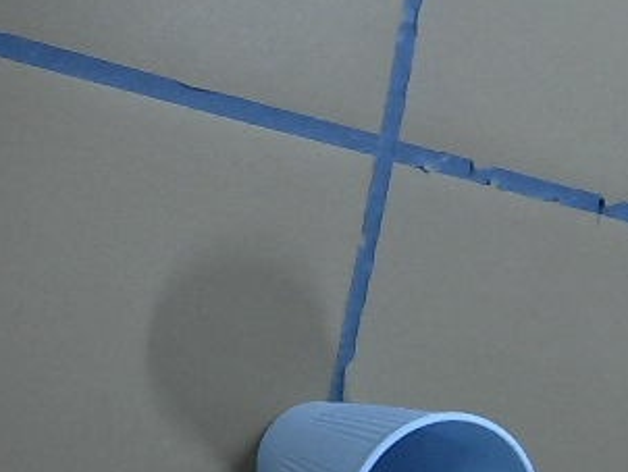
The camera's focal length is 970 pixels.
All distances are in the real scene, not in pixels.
1. Between pixel x=73, y=28 and pixel x=254, y=30, how far is it? Round it.
3 inches
2. Which is closer to where the photo was taken from, pixel x=55, y=217 or pixel x=525, y=204?
pixel x=55, y=217
3. What distance is there between pixel x=55, y=217 and pixel x=244, y=146? Round it.
4 inches
4. Give me the difference in range between pixel x=446, y=186 and pixel x=73, y=28, the first being farther. Round it.
3 inches
